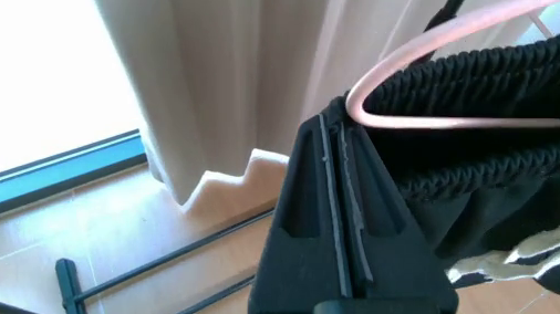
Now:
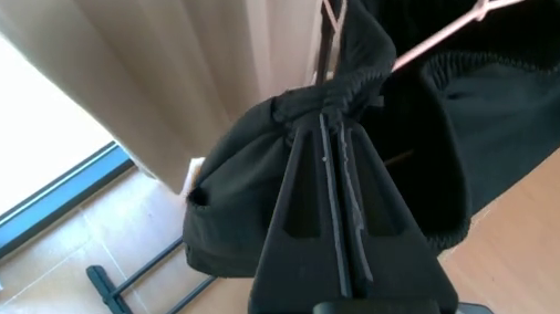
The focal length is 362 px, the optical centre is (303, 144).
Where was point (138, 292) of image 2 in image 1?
[104, 303]
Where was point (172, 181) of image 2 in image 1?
[180, 189]
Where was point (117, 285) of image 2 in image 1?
[84, 289]
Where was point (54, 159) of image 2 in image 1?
[66, 133]
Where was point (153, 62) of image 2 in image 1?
[211, 52]
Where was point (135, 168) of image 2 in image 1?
[145, 166]
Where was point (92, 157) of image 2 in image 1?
[104, 142]
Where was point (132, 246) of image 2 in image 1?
[115, 248]
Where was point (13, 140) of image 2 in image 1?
[33, 99]
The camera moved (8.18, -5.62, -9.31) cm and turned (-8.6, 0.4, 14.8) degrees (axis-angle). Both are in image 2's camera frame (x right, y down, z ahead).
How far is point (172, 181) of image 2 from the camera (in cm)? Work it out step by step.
In image 1: (180, 189)
Lens distortion: small
With the camera's turn undone = (180, 189) rotated by (8.6, -0.4, -14.8) degrees = (187, 165)
Parallax in y = 165 - 181 = -16 px
Pixels from centre = 165 - 144 = 21 px
Depth = (focal length * move down - pixels from centre * move ahead) / parallax = (362 * (-5.62) - 21 * (-9.31)) / (-16) = (-2034.44 - (-195.51)) / (-16) = -1838.93 / (-16) = 114.9 cm
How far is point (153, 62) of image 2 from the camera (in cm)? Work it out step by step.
In image 1: (211, 52)
Lens distortion: small
With the camera's turn undone = (211, 52) rotated by (8.6, -0.4, -14.8) degrees = (175, 21)
Parallax in y = 21 - 62 = -41 px
Pixels from centre = 21 - 144 = -123 px
Depth = (focal length * move down - pixels from centre * move ahead) / parallax = (362 * (-5.62) - (-123) * (-9.31)) / (-41) = (-2034.44 - 1145.13) / (-41) = -3179.57 / (-41) = 77.6 cm
